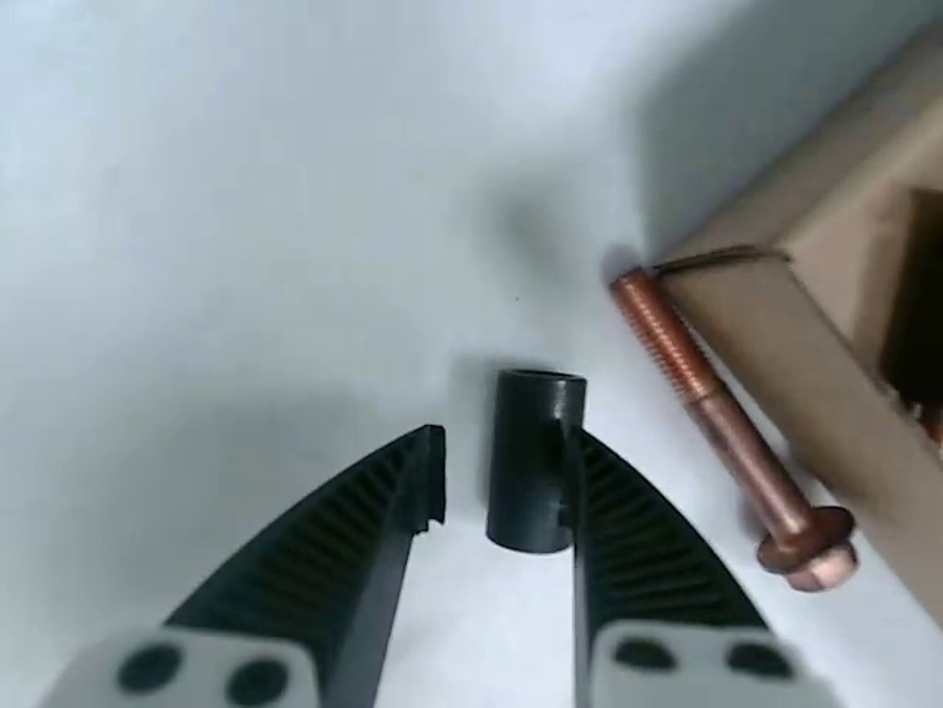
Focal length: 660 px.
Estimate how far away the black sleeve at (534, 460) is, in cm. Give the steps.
Physical size ≈ 3.5 cm
Endpoints: (526, 551), (542, 371)
Size in the image = sqrt((542 - 526)^2 + (551 - 371)^2) = 181 px
Depth = focal length * physical size / size in the image = 660 * 3.5 / 181 = 12.8 cm
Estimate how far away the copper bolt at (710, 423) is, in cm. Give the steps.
Physical size ≈ 6.5 cm
Endpoints: (627, 322), (840, 581)
Size in the image = sqrt((840 - 627)^2 + (581 - 322)^2) = 335 px
Depth = focal length * physical size / size in the image = 660 * 6.5 / 335 = 12.8 cm
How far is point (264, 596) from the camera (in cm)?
8.7
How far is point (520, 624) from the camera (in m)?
0.14
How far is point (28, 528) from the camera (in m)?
0.14
